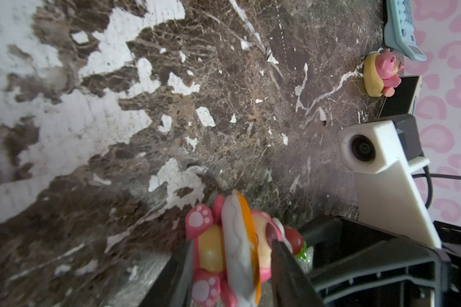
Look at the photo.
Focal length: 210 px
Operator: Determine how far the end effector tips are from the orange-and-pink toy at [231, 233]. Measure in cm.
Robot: 0.8 cm.
